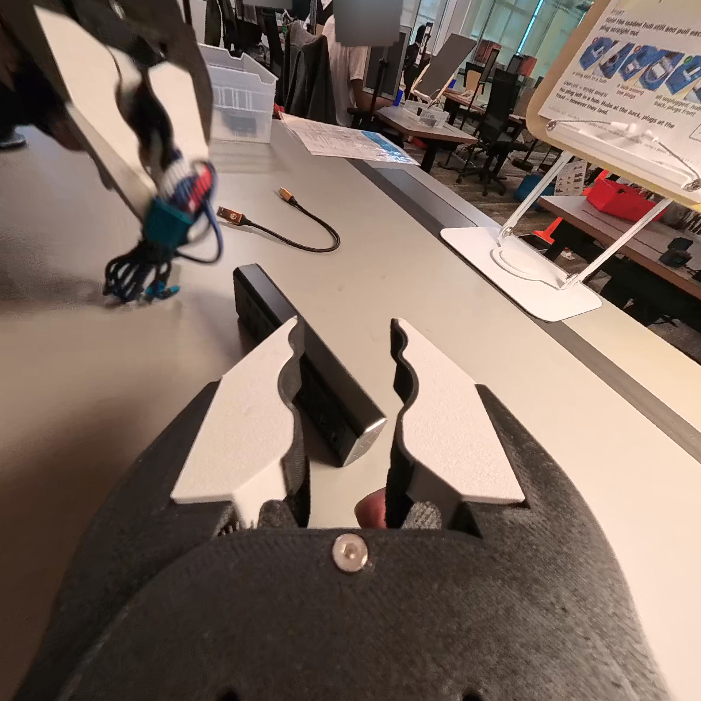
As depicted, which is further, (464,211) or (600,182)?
(600,182)

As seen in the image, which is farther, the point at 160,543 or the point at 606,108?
the point at 606,108

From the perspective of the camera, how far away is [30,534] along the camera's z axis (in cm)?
14.4

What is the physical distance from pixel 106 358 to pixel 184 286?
94mm

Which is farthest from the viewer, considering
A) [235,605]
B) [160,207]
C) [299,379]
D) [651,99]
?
[651,99]

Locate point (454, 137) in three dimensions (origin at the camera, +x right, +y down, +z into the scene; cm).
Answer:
(78.7, -161.5, 222.9)

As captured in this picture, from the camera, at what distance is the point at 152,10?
6.49 inches

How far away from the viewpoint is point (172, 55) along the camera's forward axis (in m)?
0.17

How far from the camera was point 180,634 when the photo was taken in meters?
0.04

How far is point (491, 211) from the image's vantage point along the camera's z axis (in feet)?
10.92

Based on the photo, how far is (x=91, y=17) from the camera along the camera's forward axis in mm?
148

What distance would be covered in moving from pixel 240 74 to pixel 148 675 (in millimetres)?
684

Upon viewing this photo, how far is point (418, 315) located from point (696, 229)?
205.2cm

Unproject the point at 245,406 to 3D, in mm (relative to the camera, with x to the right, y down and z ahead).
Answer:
(-30, 16, 85)

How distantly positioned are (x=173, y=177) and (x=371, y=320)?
0.20 metres

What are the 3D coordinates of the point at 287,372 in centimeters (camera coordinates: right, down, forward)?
(-2.2, 0.7, 10.1)

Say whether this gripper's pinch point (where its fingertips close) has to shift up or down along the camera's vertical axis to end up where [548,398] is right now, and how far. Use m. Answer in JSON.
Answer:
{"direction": "down", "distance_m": 0.060}

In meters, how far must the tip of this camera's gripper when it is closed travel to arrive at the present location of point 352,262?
0.24

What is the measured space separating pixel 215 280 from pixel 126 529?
0.897 feet

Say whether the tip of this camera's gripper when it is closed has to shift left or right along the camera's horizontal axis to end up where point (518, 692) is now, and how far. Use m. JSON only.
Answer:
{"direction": "right", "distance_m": 0.023}

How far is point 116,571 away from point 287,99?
269.9cm

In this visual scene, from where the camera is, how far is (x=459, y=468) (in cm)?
7.0

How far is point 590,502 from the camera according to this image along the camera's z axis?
22.1 centimetres

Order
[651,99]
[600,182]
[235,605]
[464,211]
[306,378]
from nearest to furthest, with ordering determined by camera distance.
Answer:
[235,605]
[306,378]
[651,99]
[464,211]
[600,182]

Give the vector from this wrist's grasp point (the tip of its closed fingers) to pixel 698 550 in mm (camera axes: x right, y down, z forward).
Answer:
(254, 159, 60)

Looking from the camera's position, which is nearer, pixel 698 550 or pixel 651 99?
pixel 698 550

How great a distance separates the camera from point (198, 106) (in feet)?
0.59
